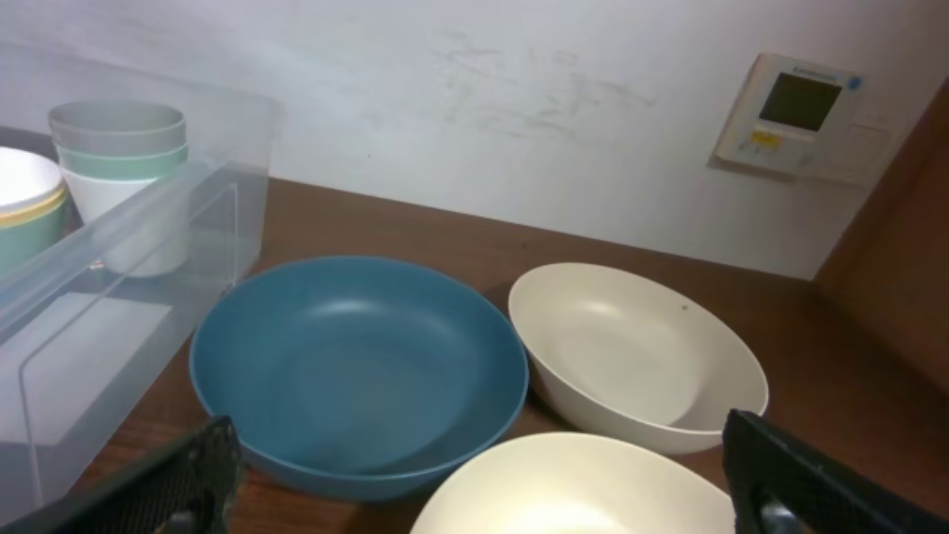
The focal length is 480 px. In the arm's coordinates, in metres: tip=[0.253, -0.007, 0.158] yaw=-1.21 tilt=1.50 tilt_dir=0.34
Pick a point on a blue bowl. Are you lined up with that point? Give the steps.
Blue bowl: pixel (361, 362)
Where the gripper would land if lowered vertically: below the picture
Offset right in the picture ≈ -0.045 m
Offset up in the picture ≈ 0.201 m
Picture right, in the arm's axes = (cos(yaw), sin(yaw)) = (cos(-1.21), sin(-1.21)) = (0.353, -0.936)
Picture up, in the arm's axes = (-sin(yaw), cos(yaw)) = (0.936, 0.353)
Move = offset right × picture right + offset up × picture up = -0.045 × (0.353, -0.936) + 0.201 × (0.936, 0.353) = (0.172, 0.113) m
Goal = tip + move = (0.253, -0.007) + (0.172, 0.113) = (0.425, 0.106) m
Length of the move = √(0.172² + 0.113²) = 0.206 m
Lined up (within 0.02 m)? 0.206 ≥ 0.02, so no
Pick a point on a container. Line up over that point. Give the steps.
Container: pixel (80, 371)
Where the gripper would land if lowered vertically: below the picture
Offset right in the picture ≈ -0.159 m
Offset up in the picture ≈ 0.098 m
Picture right, in the arm's axes = (cos(yaw), sin(yaw)) = (cos(-1.21), sin(-1.21)) = (0.353, -0.936)
Picture up, in the arm's axes = (-sin(yaw), cos(yaw)) = (0.936, 0.353)
Move = offset right × picture right + offset up × picture up = -0.159 × (0.353, -0.936) + 0.098 × (0.936, 0.353) = (0.036, 0.183) m
Goal = tip + move = (0.253, -0.007) + (0.036, 0.183) = (0.289, 0.176) m
Length of the move = √(0.036² + 0.183²) = 0.187 m
Lined up to begin with (within 0.02 m)? 0.187 ≥ 0.02, so no
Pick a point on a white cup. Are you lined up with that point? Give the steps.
White cup: pixel (150, 252)
Where the gripper would land if lowered vertically: below the picture
Offset right in the picture ≈ -0.150 m
Offset up in the picture ≈ 0.145 m
Picture right, in the arm's axes = (cos(yaw), sin(yaw)) = (cos(-1.21), sin(-1.21)) = (0.353, -0.936)
Picture up, in the arm's axes = (-sin(yaw), cos(yaw)) = (0.936, 0.353)
Move = offset right × picture right + offset up × picture up = -0.150 × (0.353, -0.936) + 0.145 × (0.936, 0.353) = (0.083, 0.192) m
Goal = tip + move = (0.253, -0.007) + (0.083, 0.192) = (0.336, 0.185) m
Length of the move = √(0.083² + 0.192²) = 0.209 m
Lined up (within 0.02 m)? 0.209 ≥ 0.02, so no
